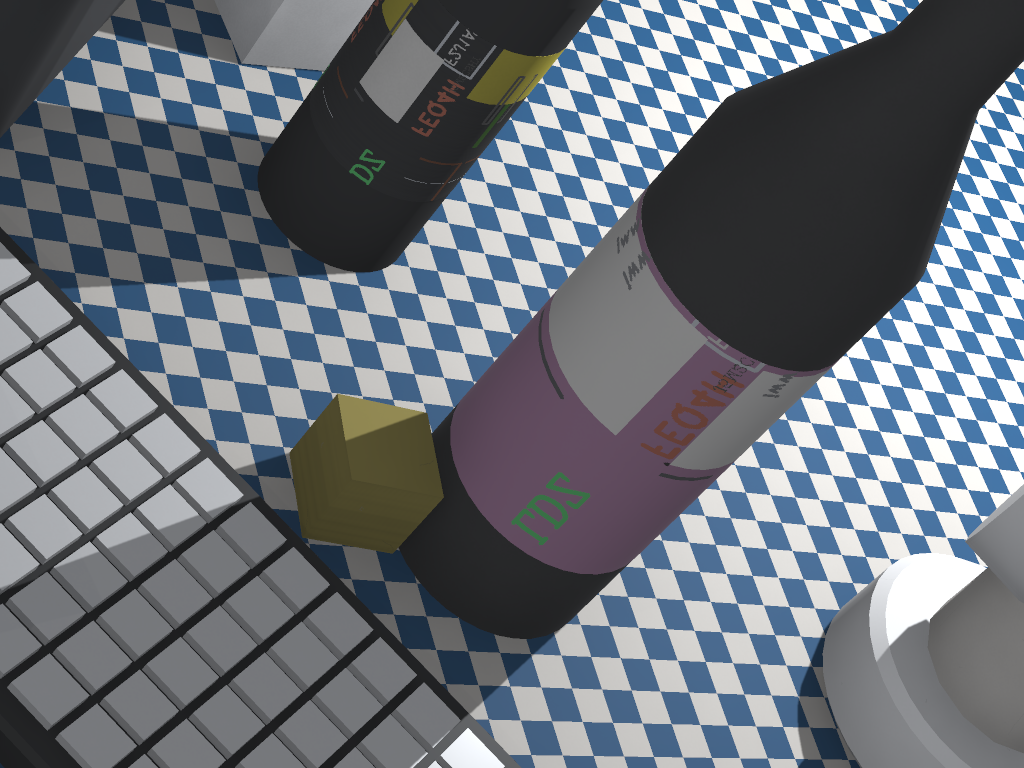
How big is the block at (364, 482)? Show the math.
Real size ≈ 4.7 cm
Edges: (353, 546), (379, 403)
Size in the image = √((379 − 353)² + (546 − 403)²) = 145 px
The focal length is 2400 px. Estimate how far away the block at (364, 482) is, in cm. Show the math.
Depth = focal length × real size ÷ size in the image = 2400 × 4.7 ÷ 145 = 77.8 cm
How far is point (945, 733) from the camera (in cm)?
81.3
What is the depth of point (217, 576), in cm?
70.7
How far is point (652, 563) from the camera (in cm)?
84.0
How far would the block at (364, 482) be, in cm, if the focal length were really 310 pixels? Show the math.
Depth = focal length × real size ÷ size in the image = 310 × 4.7 ÷ 145 = 10.0 cm
